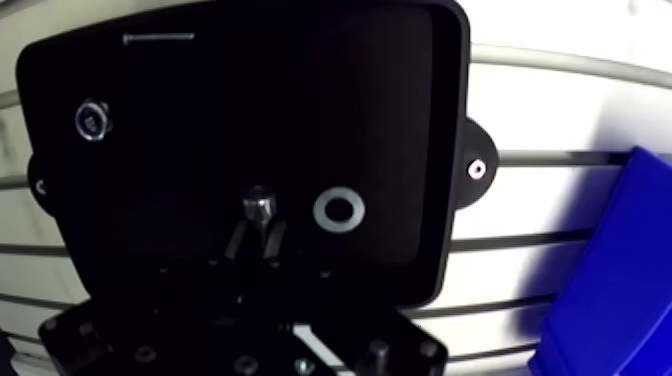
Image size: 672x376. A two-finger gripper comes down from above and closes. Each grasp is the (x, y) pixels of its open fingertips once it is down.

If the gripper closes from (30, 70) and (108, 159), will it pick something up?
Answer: No

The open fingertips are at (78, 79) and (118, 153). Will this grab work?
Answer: Yes

